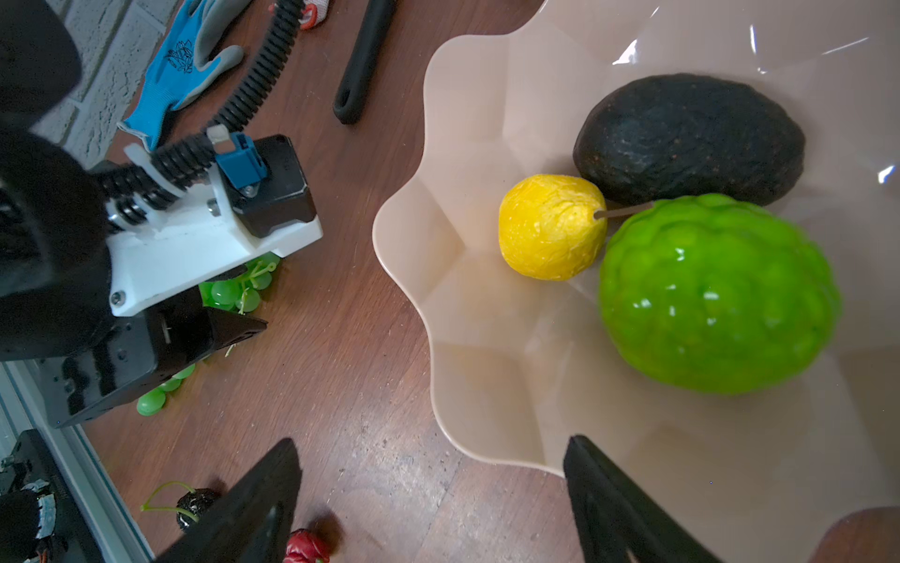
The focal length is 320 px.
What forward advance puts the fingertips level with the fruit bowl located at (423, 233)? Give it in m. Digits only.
0.10
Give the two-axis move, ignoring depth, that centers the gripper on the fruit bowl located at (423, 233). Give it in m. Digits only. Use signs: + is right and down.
[+0.00, -0.03]
